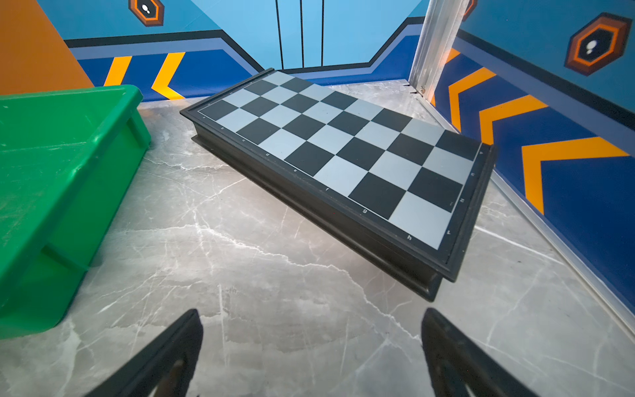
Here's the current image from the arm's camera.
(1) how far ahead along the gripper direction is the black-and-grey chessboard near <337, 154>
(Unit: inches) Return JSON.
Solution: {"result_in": 5.7}
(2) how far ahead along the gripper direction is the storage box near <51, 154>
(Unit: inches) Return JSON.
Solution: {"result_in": 7.9}
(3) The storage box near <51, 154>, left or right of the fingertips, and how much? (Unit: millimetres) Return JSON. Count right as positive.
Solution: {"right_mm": -324}
